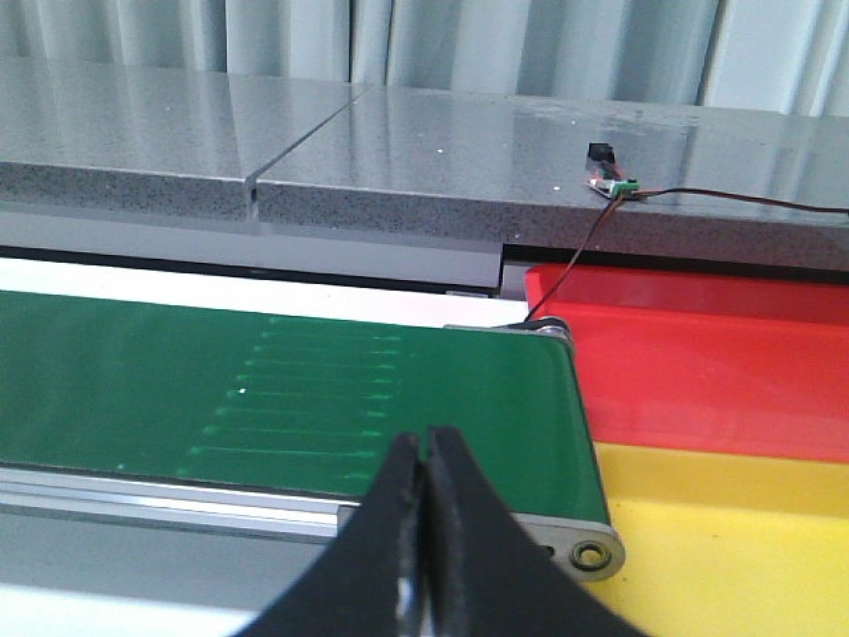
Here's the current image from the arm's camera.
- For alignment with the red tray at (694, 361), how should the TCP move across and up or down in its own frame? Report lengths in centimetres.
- To line the gripper up with the red tray at (694, 361) in its own frame, it should move 20.9 centimetres to the right and 15.2 centimetres down.
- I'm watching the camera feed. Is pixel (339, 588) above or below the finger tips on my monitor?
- Pixel (339, 588) appears below the finger tips in the photo.
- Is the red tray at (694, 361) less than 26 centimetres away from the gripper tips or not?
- No.
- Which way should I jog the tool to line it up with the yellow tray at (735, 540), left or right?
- In this image, the yellow tray at (735, 540) sits on the gripper's right.
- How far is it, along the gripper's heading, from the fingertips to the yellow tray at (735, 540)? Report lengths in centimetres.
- Looking down the gripper's axis, the fingertips are behind the yellow tray at (735, 540) by 18.3 centimetres.
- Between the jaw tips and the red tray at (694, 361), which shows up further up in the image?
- In the image, the red tray at (694, 361) appears further up.
